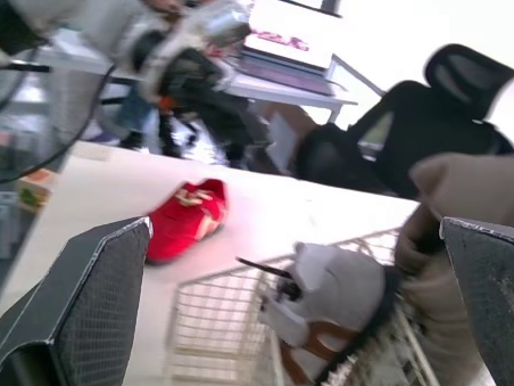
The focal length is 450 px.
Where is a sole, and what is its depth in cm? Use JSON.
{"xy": [392, 277], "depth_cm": 28.3}
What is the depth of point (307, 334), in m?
0.27
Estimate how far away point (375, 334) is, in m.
0.28
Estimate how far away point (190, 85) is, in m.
0.39
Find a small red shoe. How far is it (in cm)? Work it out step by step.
Position in the image: (195, 212)
Edges: (169, 199), (198, 241)
Size in the image = √((198 − 169)² + (241 − 199)²) = 51 px
Actual size ≈ 6.6 cm
Depth = focal length × actual size ÷ size in the image = 450 × 6.6 ÷ 51 = 58.2 cm
